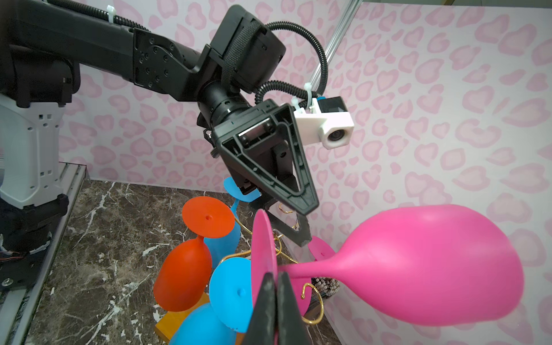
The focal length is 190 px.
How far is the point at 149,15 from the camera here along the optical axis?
1.827 ft

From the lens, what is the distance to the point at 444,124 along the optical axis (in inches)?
21.13

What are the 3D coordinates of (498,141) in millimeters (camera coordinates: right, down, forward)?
(530, -72, 456)

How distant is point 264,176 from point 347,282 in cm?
8.7

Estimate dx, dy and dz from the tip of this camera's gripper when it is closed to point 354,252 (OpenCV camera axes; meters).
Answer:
(0.055, -0.001, 0.036)

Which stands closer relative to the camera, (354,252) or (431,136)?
(354,252)

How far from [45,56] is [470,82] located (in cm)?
86.5

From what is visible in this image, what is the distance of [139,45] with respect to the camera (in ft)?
0.698

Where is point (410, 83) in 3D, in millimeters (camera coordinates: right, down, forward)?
(436, -270, 616)

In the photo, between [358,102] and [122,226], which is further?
[358,102]

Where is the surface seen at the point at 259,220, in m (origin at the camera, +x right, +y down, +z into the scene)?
(-0.009, 0.029, 0.124)

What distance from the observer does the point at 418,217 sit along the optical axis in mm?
135

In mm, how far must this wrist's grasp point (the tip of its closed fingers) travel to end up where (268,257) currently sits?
12

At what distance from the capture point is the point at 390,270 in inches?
4.60

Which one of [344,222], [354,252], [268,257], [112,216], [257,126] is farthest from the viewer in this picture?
[344,222]

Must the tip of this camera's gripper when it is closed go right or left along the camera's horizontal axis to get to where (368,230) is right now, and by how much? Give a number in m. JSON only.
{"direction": "right", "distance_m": 0.068}

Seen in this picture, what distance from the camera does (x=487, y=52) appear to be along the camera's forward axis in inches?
19.40

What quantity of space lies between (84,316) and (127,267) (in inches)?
4.53

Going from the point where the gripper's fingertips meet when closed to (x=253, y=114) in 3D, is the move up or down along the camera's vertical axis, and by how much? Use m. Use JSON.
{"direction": "up", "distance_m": 0.096}

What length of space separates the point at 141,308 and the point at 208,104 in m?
0.482

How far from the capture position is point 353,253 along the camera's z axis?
0.426ft

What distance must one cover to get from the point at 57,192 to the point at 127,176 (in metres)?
0.380

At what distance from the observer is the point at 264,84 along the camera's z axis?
21.9 cm

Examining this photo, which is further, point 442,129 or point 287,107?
point 442,129

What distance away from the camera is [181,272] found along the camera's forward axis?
29.3 cm

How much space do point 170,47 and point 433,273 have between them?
0.291 meters

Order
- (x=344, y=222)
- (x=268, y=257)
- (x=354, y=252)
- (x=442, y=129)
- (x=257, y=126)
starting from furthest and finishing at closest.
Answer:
1. (x=344, y=222)
2. (x=442, y=129)
3. (x=257, y=126)
4. (x=354, y=252)
5. (x=268, y=257)
